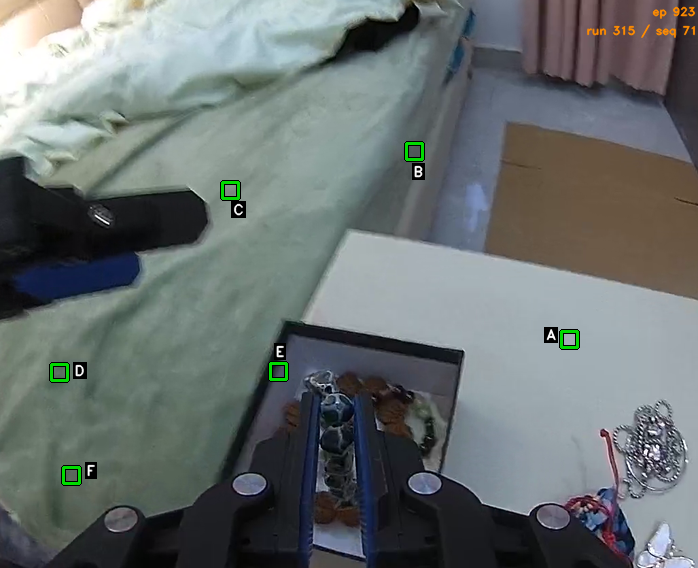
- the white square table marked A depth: 26.9cm
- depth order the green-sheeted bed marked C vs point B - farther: point B
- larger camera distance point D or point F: point D
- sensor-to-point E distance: 23.7cm
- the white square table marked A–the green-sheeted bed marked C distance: 36.7cm
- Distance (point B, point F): 59.2cm
